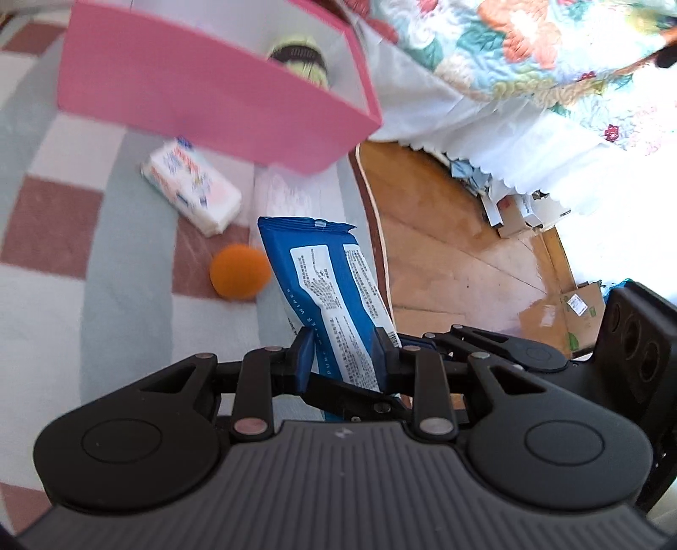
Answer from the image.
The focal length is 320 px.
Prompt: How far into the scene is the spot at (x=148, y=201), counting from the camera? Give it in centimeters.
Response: About 20cm.

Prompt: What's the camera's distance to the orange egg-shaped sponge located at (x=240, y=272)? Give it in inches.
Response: Roughly 8in from the viewpoint.

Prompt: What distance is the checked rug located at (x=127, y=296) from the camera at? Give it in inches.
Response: 7in.

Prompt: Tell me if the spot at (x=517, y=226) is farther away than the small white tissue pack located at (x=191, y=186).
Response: Yes

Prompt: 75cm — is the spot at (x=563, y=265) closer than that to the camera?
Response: No

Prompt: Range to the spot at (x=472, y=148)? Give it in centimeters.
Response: 63cm from the camera.

